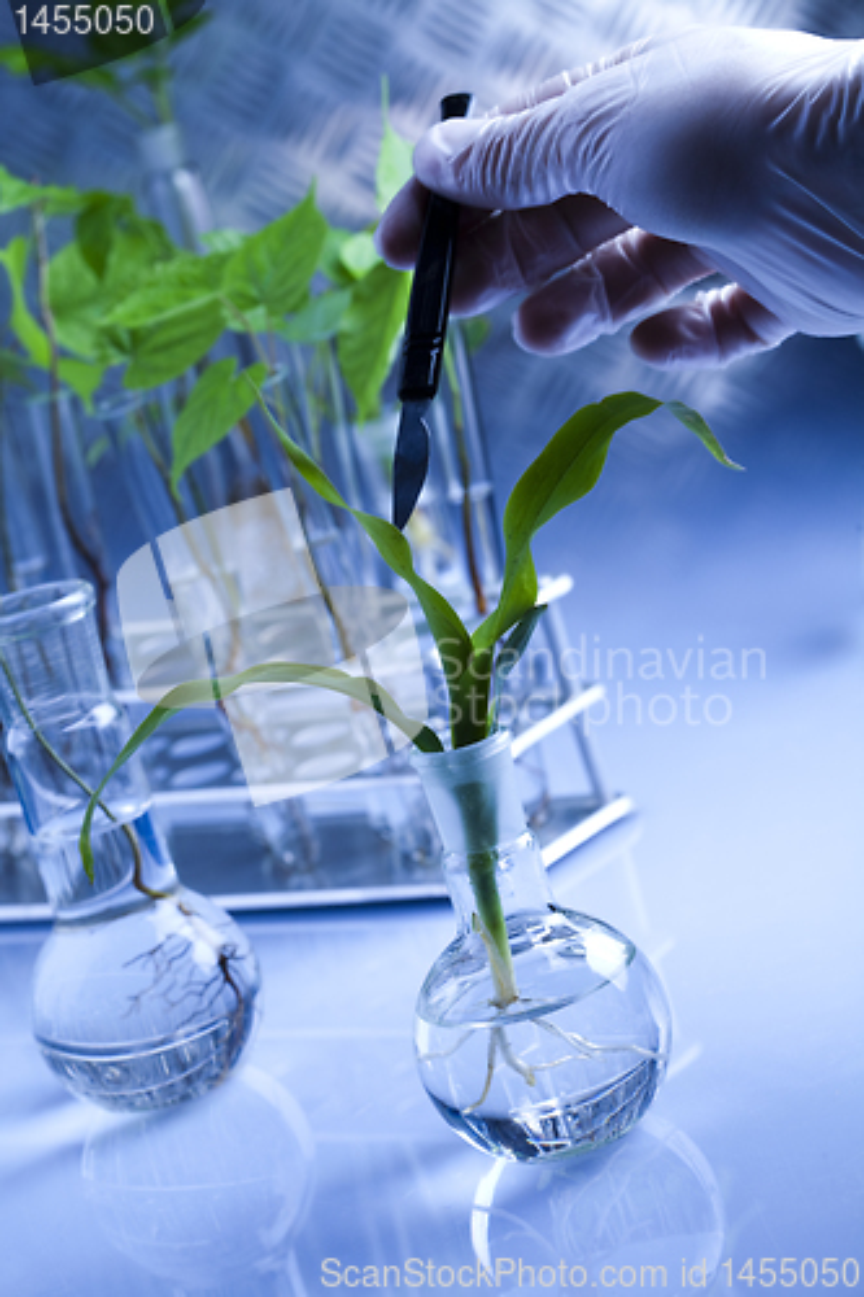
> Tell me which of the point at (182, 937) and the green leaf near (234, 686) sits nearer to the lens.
The green leaf near (234, 686).
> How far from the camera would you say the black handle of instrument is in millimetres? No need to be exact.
Around 609 mm.
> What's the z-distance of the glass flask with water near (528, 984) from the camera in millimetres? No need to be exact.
Around 545 mm.
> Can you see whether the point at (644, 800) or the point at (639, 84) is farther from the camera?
The point at (644, 800).
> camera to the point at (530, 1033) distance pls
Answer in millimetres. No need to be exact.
Around 537 mm.
